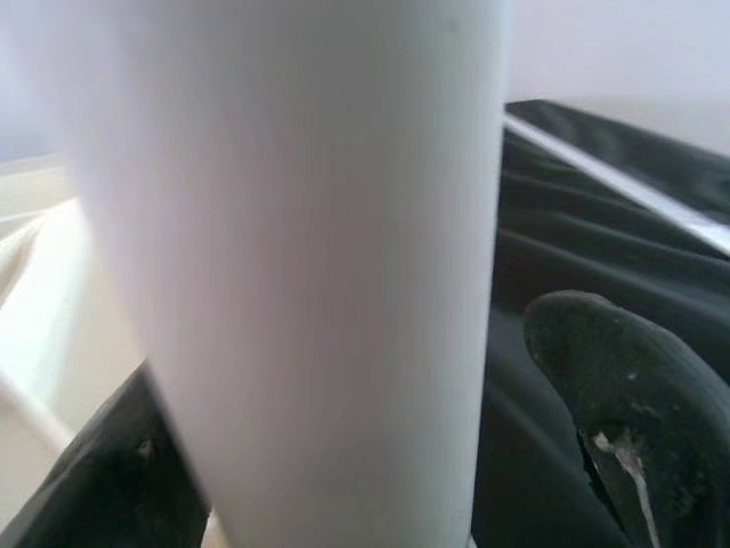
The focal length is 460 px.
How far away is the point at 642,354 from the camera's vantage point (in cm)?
6.3

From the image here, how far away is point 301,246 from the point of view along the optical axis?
0.054m

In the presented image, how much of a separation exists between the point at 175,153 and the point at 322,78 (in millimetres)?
17

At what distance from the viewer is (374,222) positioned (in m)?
0.053

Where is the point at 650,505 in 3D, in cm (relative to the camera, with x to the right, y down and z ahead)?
(3.9, 3.3, 6.3)

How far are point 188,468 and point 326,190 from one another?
46 mm

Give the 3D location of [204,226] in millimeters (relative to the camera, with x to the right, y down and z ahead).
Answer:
(-18, -5, 53)

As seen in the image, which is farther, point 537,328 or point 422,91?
point 537,328

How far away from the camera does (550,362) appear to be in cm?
8.7

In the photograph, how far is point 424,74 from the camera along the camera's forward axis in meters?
0.052

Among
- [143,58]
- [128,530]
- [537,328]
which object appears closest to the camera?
[143,58]

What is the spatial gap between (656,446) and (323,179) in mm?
57

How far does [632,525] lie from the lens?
0.217ft

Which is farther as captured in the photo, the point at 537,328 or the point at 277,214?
the point at 537,328

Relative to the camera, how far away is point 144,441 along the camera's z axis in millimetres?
62

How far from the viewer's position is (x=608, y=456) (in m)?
0.070

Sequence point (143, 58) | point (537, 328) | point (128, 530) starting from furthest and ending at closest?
point (537, 328), point (128, 530), point (143, 58)

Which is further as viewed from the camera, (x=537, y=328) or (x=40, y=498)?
(x=537, y=328)

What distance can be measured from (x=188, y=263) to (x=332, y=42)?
3.0 centimetres

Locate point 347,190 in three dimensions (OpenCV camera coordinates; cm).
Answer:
(-0.2, -0.9, 5.1)

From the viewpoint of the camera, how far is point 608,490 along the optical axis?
71 millimetres

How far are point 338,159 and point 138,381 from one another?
0.044 metres
